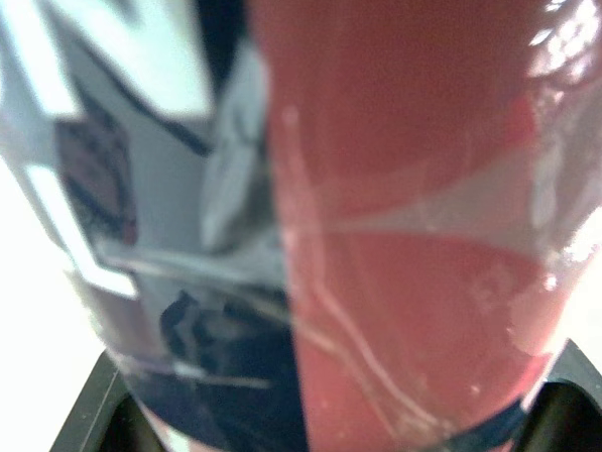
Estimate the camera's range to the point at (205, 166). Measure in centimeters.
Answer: 3.4 cm
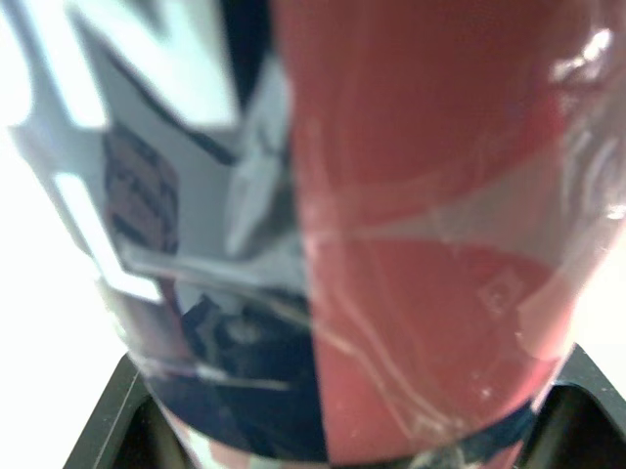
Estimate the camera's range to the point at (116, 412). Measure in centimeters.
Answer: 6.5 cm
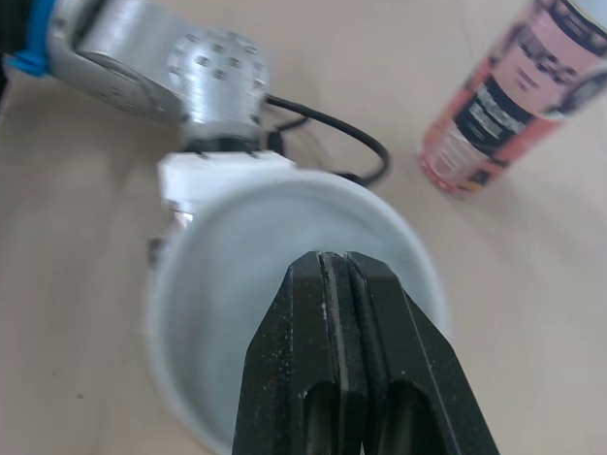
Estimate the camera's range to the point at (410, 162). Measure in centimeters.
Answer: 29.8 cm
